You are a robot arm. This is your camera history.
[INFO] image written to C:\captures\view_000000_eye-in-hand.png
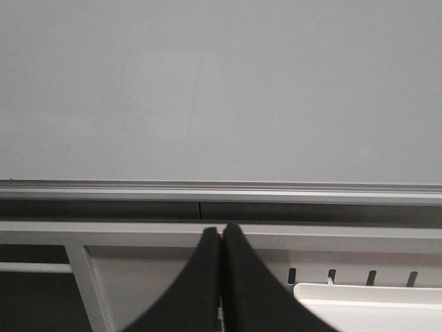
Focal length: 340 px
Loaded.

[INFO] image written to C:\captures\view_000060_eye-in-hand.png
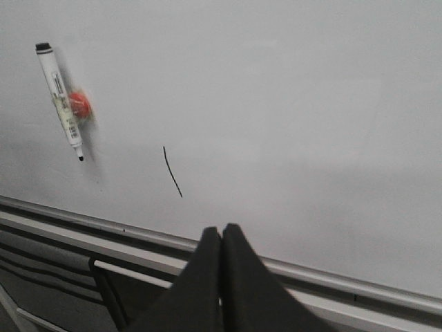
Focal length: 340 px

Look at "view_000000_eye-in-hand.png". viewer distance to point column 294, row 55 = 25.1 centimeters
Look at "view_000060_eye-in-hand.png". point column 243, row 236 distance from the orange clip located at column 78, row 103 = 32.2 centimeters
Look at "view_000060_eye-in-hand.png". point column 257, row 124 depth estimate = 30.2 centimeters
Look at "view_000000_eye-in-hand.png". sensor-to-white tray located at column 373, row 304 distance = 35.3 centimeters
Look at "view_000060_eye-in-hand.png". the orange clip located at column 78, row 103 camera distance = 36.8 centimeters
